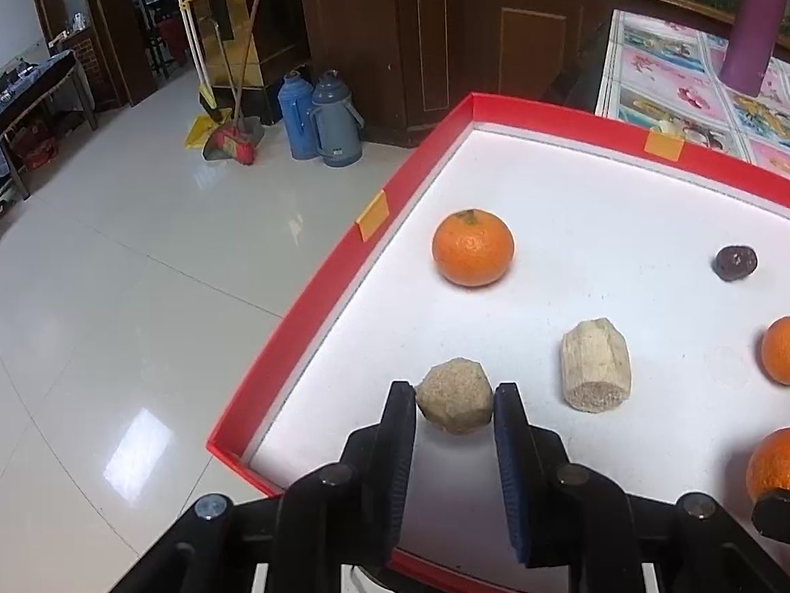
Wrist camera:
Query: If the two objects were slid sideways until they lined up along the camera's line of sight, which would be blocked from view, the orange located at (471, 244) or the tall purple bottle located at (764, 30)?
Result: the tall purple bottle
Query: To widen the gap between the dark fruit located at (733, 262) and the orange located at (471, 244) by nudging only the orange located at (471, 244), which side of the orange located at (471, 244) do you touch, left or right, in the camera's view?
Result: right
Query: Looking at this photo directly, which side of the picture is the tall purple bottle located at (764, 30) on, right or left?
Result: right
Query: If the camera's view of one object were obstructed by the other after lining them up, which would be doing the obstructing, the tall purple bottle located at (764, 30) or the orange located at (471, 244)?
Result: the orange
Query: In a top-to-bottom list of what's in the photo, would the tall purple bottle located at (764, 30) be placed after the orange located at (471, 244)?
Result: no
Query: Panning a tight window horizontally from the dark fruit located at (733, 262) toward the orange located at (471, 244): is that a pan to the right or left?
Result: left
